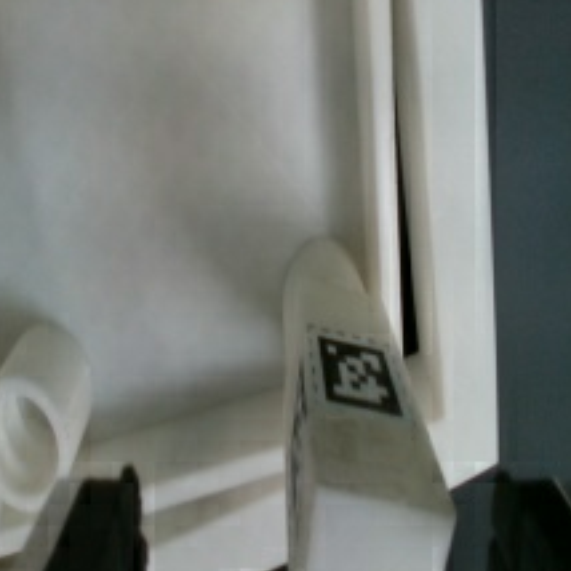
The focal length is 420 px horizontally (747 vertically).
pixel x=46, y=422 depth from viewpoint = 6.4 in.
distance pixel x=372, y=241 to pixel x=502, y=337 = 2.8 in.
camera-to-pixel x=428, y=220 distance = 5.7 in.
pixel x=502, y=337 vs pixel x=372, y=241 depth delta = 1.0 in.
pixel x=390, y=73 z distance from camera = 5.5 in.
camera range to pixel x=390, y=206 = 5.9 in.
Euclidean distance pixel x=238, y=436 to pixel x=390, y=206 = 3.1 in.
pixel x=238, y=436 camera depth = 6.6 in.
